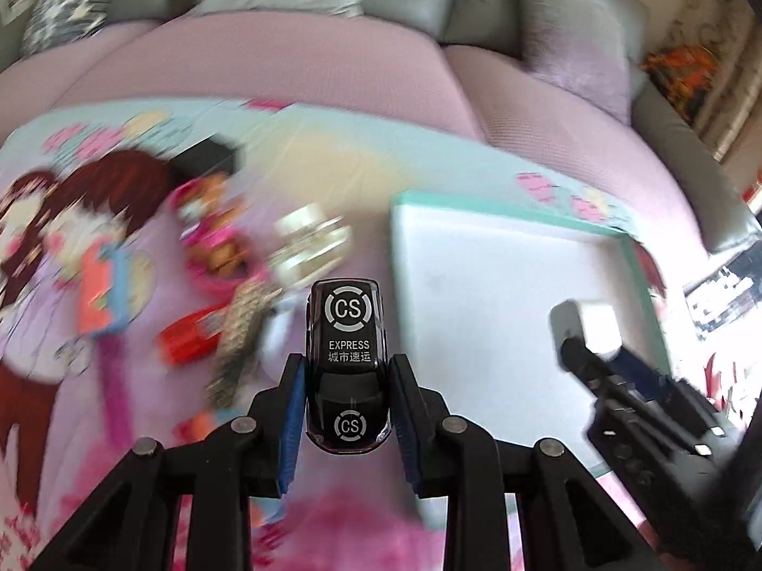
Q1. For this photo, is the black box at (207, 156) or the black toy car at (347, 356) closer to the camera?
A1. black toy car

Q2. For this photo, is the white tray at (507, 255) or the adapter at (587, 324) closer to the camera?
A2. adapter

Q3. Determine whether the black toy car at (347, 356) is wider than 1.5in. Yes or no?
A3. No.

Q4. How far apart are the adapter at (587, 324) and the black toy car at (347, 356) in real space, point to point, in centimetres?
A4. 13.6

